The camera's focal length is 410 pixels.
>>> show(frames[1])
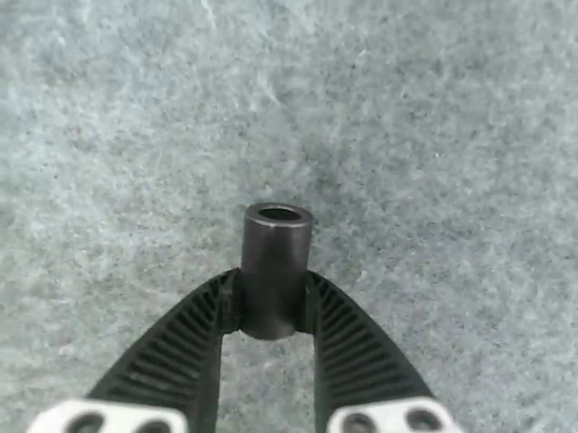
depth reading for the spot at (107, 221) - 0.137 m.
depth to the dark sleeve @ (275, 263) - 0.113 m.
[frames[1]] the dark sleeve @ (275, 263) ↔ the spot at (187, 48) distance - 0.075 m.
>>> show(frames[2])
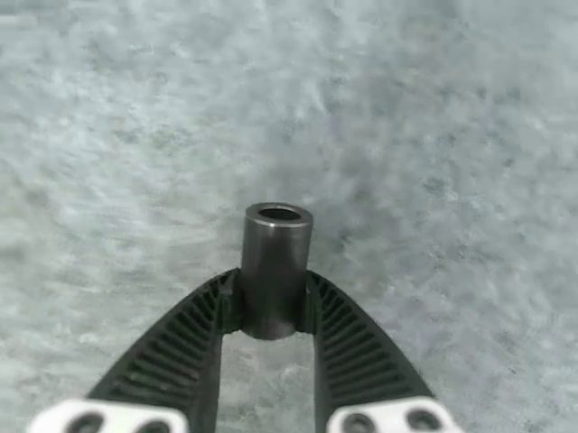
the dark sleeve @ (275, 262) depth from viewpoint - 0.112 m.
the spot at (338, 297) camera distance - 0.112 m.
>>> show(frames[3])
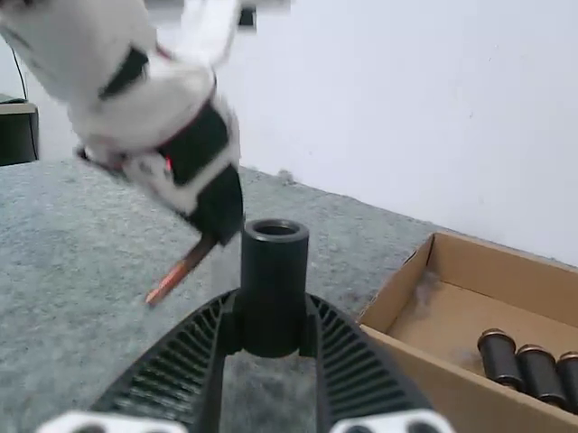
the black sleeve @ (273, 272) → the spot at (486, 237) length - 0.390 m.
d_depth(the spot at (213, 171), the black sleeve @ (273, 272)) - 0.063 m.
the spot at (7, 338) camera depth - 0.241 m.
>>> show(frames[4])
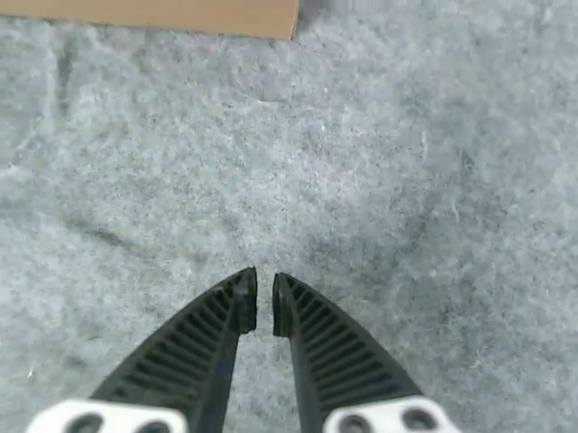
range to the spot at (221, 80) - 0.187 m.
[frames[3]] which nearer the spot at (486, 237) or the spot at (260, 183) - The spot at (486, 237).
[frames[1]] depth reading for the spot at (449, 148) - 0.139 m.
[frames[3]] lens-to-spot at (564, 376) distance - 0.229 m.
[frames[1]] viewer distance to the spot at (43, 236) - 0.137 m.
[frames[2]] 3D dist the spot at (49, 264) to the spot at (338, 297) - 0.097 m.
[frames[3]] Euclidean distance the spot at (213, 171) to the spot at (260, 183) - 0.363 m.
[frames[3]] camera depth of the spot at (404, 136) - 0.458 m.
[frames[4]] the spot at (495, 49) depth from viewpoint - 0.201 m.
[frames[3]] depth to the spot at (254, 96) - 0.557 m.
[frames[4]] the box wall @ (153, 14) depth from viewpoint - 0.173 m.
